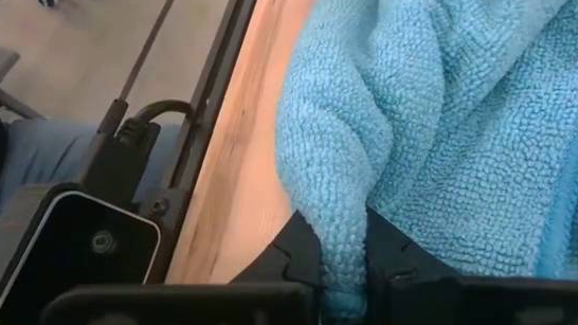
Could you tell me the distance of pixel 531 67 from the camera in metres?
0.111

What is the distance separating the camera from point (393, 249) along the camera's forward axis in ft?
0.234

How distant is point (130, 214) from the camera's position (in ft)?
0.416

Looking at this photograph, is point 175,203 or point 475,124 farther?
point 175,203

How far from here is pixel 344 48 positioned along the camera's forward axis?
0.115m

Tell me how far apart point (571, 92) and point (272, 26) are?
13.8 cm

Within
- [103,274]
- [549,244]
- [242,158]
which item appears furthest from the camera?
[242,158]

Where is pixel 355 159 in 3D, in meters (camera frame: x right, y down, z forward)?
(0.019, -0.001, 0.097)

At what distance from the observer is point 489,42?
106 mm

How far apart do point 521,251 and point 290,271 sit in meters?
0.071

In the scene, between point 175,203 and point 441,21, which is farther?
point 175,203

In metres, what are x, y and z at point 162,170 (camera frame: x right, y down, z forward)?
(-0.063, 0.004, 0.170)

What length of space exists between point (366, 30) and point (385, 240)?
82mm

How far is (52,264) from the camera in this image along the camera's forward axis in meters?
0.105

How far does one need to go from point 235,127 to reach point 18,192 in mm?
86

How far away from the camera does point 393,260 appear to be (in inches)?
2.64

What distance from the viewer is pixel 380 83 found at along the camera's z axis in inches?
4.23

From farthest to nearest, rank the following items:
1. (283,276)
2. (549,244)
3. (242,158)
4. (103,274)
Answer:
1. (242,158)
2. (103,274)
3. (549,244)
4. (283,276)

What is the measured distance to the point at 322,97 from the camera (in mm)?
103

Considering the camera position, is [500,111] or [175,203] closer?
[500,111]

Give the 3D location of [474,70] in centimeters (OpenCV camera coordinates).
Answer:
(5.9, -2.9, 10.7)

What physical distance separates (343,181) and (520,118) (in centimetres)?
6.3
